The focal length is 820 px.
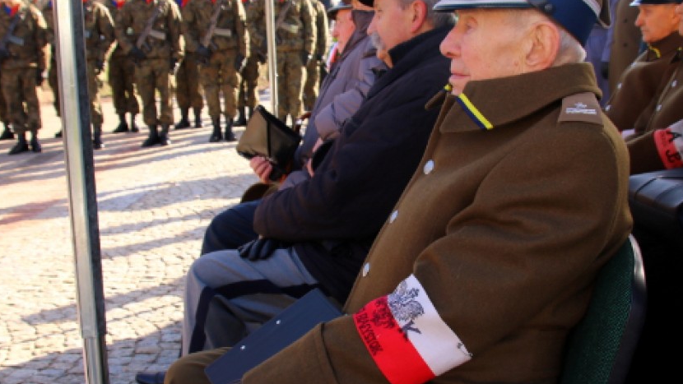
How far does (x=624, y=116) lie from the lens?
3.82 m

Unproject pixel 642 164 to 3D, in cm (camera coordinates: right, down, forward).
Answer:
(106, -10, 290)

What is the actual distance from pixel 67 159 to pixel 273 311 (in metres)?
1.02

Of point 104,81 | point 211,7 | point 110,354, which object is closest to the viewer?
point 110,354

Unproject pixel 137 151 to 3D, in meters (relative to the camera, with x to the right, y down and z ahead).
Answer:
(-2.69, -0.53, 10.83)

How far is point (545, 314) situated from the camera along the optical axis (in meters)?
1.55

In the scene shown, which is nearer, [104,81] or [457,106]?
[457,106]

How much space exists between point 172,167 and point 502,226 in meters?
8.08

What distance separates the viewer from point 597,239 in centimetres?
146

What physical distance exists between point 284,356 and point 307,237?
1.11 meters

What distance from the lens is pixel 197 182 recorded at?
8.21 meters

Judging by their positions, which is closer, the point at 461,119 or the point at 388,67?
the point at 461,119

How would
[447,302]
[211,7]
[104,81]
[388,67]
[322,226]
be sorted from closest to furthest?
[447,302]
[322,226]
[388,67]
[211,7]
[104,81]

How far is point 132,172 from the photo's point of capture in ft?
29.7

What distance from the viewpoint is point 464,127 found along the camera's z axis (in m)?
1.72

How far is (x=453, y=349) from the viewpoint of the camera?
4.84 feet

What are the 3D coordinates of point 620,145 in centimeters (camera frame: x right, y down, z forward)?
(53, -9, 157)

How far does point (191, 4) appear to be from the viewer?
12.0 metres

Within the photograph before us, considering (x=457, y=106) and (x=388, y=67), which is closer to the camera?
(x=457, y=106)

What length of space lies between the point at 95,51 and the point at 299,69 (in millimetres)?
2982

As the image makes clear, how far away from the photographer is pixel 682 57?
330cm

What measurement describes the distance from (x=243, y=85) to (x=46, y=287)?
8.28 m

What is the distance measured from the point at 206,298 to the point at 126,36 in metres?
9.82
